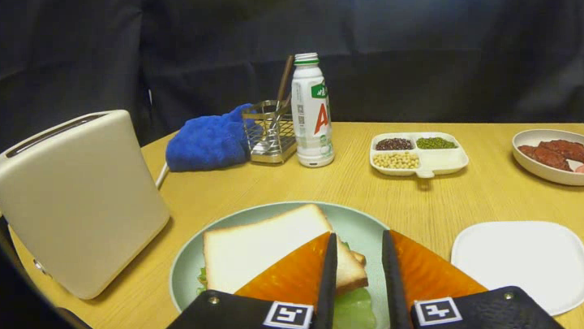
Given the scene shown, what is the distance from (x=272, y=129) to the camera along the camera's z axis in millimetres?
509

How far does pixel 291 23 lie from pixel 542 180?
2.381 feet

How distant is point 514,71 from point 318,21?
54.5 centimetres

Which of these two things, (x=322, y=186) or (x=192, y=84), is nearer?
(x=322, y=186)

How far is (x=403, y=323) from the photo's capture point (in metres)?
0.07

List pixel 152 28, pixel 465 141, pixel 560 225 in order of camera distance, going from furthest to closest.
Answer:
pixel 152 28 → pixel 465 141 → pixel 560 225

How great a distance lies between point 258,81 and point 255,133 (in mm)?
333

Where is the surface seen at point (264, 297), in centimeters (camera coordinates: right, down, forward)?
(-1.4, 6.0, 9.2)

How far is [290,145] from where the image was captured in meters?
0.53

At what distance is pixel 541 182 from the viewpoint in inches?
10.63

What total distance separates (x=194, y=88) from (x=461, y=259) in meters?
0.96

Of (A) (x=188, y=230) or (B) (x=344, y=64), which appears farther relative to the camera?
(B) (x=344, y=64)

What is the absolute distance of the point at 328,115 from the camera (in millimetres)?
451

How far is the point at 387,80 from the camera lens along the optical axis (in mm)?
603

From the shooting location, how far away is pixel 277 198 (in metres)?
0.40

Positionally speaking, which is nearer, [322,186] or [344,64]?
[322,186]

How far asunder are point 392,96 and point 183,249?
603mm

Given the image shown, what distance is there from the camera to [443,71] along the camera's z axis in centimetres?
53.1

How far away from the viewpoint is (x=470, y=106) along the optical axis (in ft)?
1.79

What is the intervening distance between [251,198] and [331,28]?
522mm

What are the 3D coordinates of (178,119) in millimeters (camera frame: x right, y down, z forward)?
(-477, -187, 1010)

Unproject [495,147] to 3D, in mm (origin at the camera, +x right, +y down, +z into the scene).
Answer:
(397, -27, 411)

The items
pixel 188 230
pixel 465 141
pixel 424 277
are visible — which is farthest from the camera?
pixel 465 141
